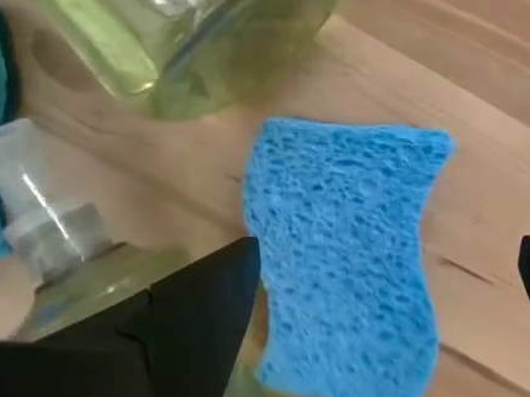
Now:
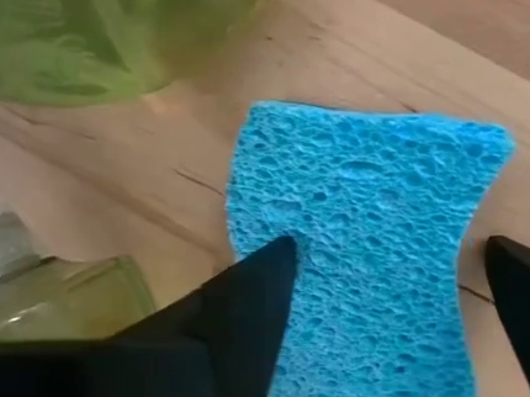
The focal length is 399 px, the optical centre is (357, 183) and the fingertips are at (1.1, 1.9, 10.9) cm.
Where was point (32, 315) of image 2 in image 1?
[118, 288]
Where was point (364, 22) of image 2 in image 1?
[383, 63]
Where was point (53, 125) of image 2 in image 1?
[119, 134]
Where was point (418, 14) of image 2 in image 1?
[424, 60]
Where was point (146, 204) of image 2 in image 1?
[195, 198]
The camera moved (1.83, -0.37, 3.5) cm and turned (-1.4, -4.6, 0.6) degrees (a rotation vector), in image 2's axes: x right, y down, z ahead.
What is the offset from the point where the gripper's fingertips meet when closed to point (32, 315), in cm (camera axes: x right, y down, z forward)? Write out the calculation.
Match in image 1: (118, 288)
Lens distortion: small
Without the rotation = (118, 288) rotated by (1.4, 4.6, -0.6) degrees = (162, 276)
Parallax in x = 162 - 32 = 130 px
Pixels from centre = 162 - 357 = -195 px
Depth = (focal length × move right - pixels from centre × move ahead) / parallax = (399 × 1.83 - (-195) × 3.5) / 130 = (730.17 - (-682.5)) / 130 = 1412.67 / 130 = 10.9 cm
Right of the camera = (x - centre x) × depth / focal length = (32 - 357) × 10.9 / 399 = -8.9 cm
Down from the camera = (y - centre y) × depth / focal length = (315 - 183) × 10.9 / 399 = 3.6 cm
Offset = (right, down, depth) - fingertips = (-8.9, 3.6, 10.9) - (1.1, 1.9, 10.9) = (-10.0, 1.7, 0.0) cm
If I closed now, would that point be between the fingertips? no
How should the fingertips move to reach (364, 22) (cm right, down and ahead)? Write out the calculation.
Match in image 1: (383, 63)
Lens distortion: small
Without the rotation = (383, 63) rotated by (1.4, 4.6, -0.6) degrees = (414, 51)
Parallax in x = 414 - 364 = 50 px
Pixels from centre = 414 - 357 = 57 px
Depth = (focal length × move right - pixels from centre × move ahead) / parallax = (399 × 1.83 - 57 × 3.5) / 50 = (730.17 - 199.5) / 50 = 530.67 / 50 = 10.6 cm
Right of the camera = (x - centre x) × depth / focal length = (364 - 357) × 10.6 / 399 = 0.2 cm
Down from the camera = (y - centre y) × depth / focal length = (22 - 183) × 10.6 / 399 = -4.3 cm
Offset = (right, down, depth) - fingertips = (0.2, -4.3, 10.6) - (1.1, 1.9, 10.9) = (-0.9, -6.2, -0.3) cm
If I closed now, would that point be between the fingertips? no
